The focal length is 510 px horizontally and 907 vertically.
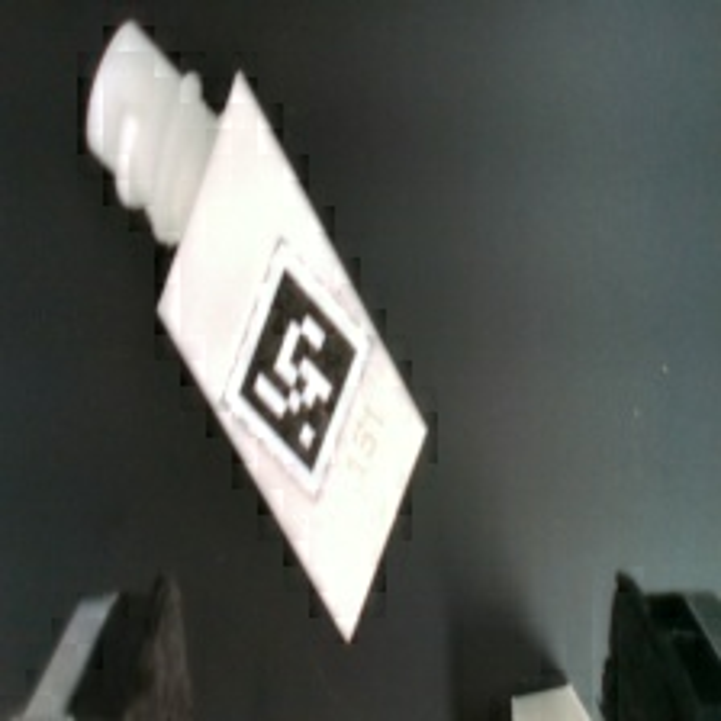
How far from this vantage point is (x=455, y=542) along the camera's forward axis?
0.162 m

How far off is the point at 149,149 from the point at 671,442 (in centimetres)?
16.3

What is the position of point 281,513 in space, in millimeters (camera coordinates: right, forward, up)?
(-20, 119, -21)

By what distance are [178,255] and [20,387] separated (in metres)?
0.068

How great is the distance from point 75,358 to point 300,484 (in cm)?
7.5

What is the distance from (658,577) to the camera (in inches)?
6.68

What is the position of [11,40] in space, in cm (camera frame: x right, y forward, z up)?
(-9.7, 13.9, 4.8)

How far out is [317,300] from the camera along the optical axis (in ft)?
0.383

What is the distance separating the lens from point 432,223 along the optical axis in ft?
0.504

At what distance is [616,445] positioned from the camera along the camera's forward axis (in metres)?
0.165

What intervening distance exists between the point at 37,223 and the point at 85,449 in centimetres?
3.8

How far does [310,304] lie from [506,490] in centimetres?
8.0

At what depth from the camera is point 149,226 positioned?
14.6 centimetres

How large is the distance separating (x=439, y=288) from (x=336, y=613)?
64mm

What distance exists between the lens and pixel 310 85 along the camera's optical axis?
0.483ft

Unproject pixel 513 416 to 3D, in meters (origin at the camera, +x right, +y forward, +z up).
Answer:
(0.047, 0.161, -0.011)

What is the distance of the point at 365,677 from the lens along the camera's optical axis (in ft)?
0.534

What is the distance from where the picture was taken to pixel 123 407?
0.149m
